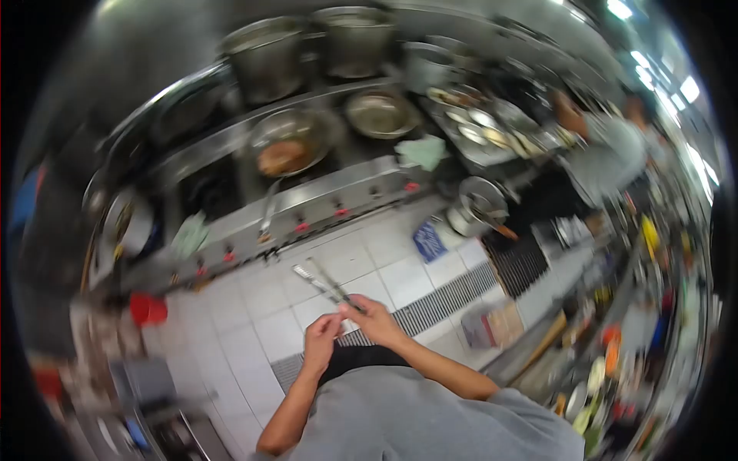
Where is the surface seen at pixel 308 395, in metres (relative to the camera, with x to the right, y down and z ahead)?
(-0.116, 0.300, 0.377)

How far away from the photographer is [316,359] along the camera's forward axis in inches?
16.14

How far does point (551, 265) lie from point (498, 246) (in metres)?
0.598

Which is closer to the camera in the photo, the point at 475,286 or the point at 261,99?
the point at 261,99

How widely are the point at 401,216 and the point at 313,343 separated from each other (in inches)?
48.47

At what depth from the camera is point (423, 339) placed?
141.3 centimetres

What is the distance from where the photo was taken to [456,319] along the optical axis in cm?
143.9

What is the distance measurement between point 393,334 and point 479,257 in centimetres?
148.9

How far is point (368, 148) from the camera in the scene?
2.929 ft

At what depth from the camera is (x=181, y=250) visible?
71.0 centimetres

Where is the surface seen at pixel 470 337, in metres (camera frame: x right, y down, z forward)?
(0.682, 0.643, 1.373)

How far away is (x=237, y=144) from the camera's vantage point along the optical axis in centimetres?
84.5

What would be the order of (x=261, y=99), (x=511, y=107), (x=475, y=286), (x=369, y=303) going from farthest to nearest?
(x=475, y=286), (x=511, y=107), (x=261, y=99), (x=369, y=303)

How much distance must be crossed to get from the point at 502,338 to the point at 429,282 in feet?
2.053

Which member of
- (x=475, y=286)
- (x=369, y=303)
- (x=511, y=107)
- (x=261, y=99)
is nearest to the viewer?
(x=369, y=303)

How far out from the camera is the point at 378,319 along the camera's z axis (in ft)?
1.377

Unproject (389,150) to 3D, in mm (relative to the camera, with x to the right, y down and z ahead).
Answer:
(85, -366, 899)

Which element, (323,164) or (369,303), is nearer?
(369,303)

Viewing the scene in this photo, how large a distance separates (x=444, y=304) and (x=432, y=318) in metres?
0.133

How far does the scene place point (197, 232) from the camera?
0.733 m

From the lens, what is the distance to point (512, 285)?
5.287 feet

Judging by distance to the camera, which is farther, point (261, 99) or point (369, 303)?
point (261, 99)

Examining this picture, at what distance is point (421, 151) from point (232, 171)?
0.792 m
